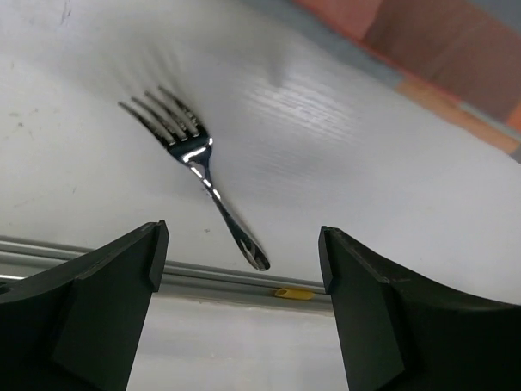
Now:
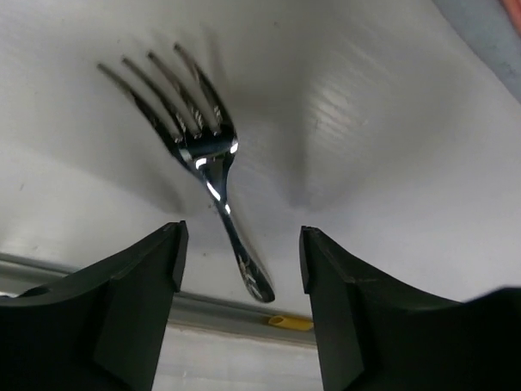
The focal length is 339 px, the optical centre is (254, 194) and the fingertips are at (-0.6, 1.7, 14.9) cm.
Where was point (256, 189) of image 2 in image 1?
[232, 172]
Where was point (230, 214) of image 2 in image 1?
[219, 197]
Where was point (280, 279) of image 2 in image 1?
[271, 248]
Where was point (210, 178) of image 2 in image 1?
[197, 167]
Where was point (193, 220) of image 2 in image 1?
[192, 202]
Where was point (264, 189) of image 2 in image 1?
[238, 171]
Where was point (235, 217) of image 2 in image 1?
[224, 197]
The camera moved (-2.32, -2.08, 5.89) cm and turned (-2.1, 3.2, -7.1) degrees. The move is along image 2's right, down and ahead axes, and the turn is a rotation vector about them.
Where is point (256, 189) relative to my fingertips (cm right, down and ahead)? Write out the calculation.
In image 1: (232, 172)
Lens distortion: small
Corrected for the turn = (232, 172) rotated by (2.1, -3.2, 7.1) degrees = (217, 156)
Disparity in x = 217 - 256 = -39 px
Pixels from centre = 217 - 254 = -37 px
Depth = (focal length · move right - pixels from centre · move ahead) / disparity = (339 · (-2.32) - (-37) · 5.89) / (-39) = (-786.48 - (-217.93)) / (-39) = -568.55 / (-39) = 14.6 cm
Right of the camera = (x - centre x) · depth / focal length = (256 - 254) · 14.6 / 339 = 0.1 cm
Down from the camera = (y - centre y) · depth / focal length = (189 - 194) · 14.6 / 339 = -0.2 cm
Offset = (right, down, depth) - fingertips = (0.1, -0.2, 14.6) - (-0.6, 1.7, 14.9) = (0.7, -1.9, -0.3) cm
Between the fingers? maybe
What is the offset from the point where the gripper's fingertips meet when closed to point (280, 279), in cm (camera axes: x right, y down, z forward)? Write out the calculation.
In image 1: (271, 248)
Lens distortion: small
Corrected for the turn = (271, 248) rotated by (2.1, -3.2, 7.1) degrees = (246, 236)
Disparity in y = 236 - 279 = -43 px
Pixels from centre = 236 - 194 = 42 px
Depth = (focal length · move down - pixels from centre · move ahead) / disparity = (339 · (-2.08) - 42 · 5.89) / (-43) = (-705.12 - 247.38) / (-43) = -952.5 / (-43) = 22.2 cm
Right of the camera = (x - centre x) · depth / focal length = (280 - 254) · 22.2 / 339 = 1.7 cm
Down from the camera = (y - centre y) · depth / focal length = (279 - 194) · 22.2 / 339 = 5.6 cm
Offset = (right, down, depth) - fingertips = (1.7, 5.6, 22.2) - (-0.6, 1.7, 14.9) = (2.3, 3.9, 7.3) cm
Between the fingers? no
